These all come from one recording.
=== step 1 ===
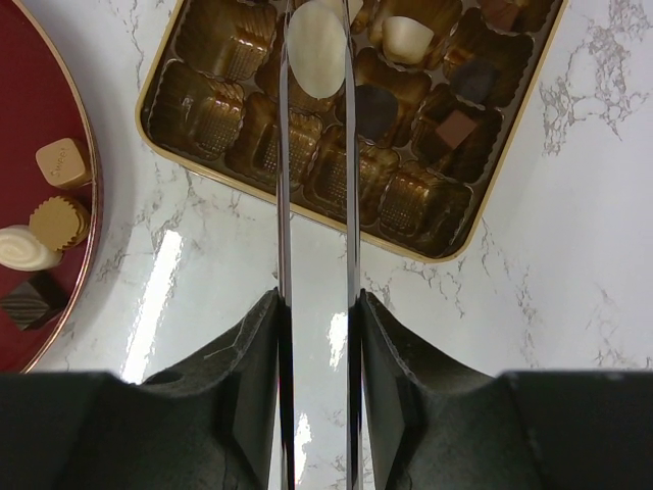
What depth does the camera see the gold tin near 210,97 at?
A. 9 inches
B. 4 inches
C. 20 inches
A
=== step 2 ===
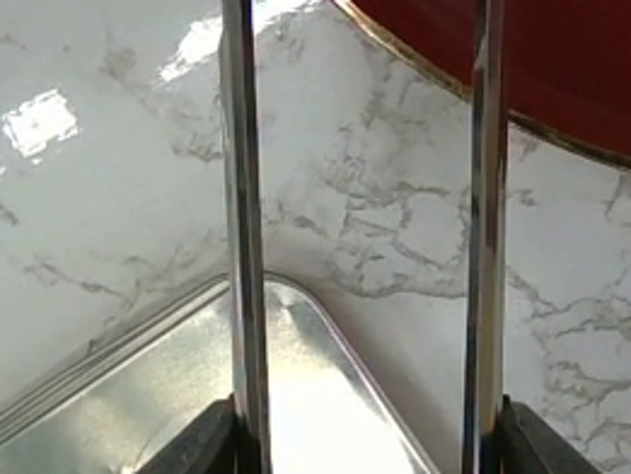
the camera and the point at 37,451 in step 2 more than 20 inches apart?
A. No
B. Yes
A
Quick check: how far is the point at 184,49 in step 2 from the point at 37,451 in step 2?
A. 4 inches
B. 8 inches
A
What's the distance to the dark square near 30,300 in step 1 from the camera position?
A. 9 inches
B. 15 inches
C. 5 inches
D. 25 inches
A
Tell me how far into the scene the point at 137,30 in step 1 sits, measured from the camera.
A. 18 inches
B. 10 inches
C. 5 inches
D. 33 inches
B
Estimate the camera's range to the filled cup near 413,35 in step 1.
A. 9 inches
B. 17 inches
A
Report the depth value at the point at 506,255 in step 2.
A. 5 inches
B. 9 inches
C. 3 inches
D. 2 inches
B
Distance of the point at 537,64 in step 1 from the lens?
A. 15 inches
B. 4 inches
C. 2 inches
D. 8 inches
D
